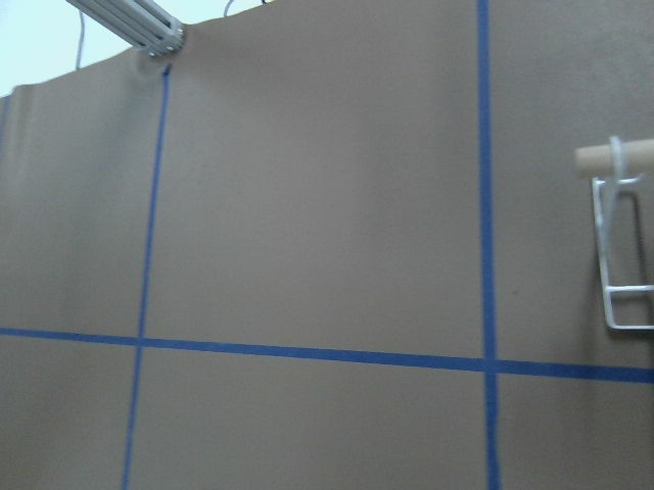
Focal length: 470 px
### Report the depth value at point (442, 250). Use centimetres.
around 40.1cm

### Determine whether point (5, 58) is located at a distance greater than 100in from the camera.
no

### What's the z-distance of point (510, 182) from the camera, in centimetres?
around 38.5cm

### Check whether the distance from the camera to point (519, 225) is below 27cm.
no

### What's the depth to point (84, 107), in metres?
around 0.697m

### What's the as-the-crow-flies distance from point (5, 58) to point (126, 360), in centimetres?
around 91.7cm

